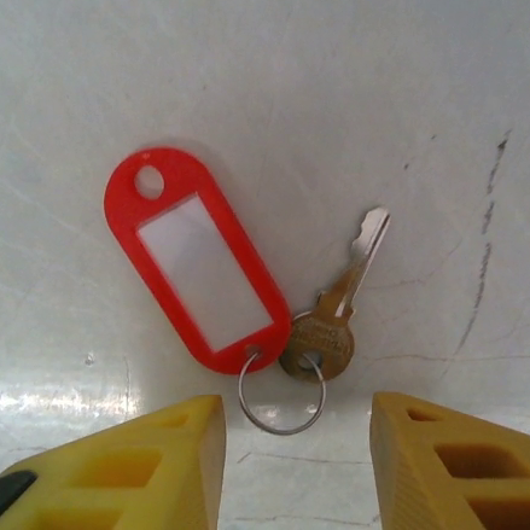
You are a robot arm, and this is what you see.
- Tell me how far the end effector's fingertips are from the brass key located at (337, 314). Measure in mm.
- about 22 mm
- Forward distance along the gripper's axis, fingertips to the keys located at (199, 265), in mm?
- about 16 mm
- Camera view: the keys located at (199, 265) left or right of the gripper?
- left
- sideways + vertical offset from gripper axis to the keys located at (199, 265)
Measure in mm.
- left: 19 mm, up: 26 mm
